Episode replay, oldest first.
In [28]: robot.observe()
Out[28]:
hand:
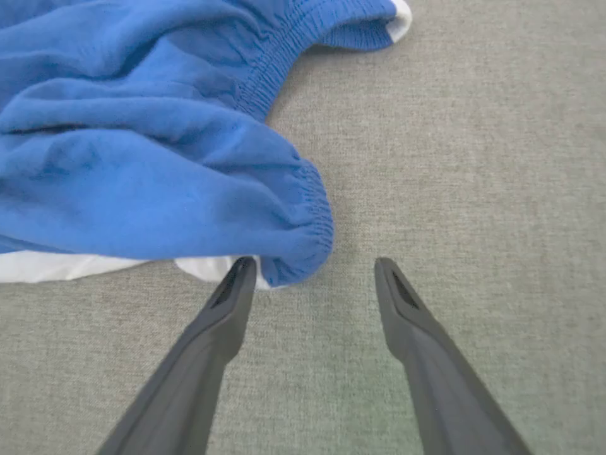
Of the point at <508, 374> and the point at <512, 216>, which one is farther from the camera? the point at <512, 216>
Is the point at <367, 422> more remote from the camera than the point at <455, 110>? no
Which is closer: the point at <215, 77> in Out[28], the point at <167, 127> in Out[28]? the point at <167, 127> in Out[28]
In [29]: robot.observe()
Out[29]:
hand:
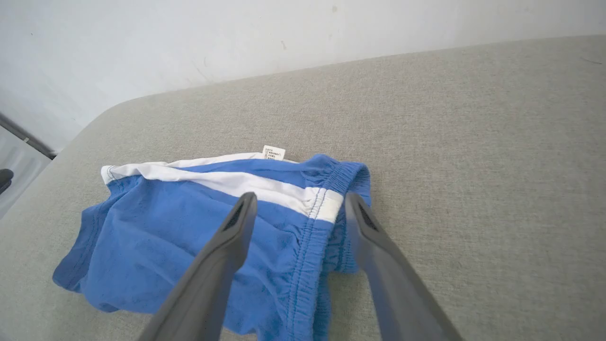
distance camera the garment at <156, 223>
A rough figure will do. 23 centimetres
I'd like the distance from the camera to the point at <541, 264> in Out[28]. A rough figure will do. 12 centimetres
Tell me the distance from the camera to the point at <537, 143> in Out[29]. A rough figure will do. 19 centimetres
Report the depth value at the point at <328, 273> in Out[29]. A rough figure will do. 17 centimetres
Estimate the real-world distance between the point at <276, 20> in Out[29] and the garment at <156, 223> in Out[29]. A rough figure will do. 47 centimetres
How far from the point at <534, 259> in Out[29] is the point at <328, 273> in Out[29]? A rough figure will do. 14 centimetres
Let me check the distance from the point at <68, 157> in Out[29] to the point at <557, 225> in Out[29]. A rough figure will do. 73 centimetres
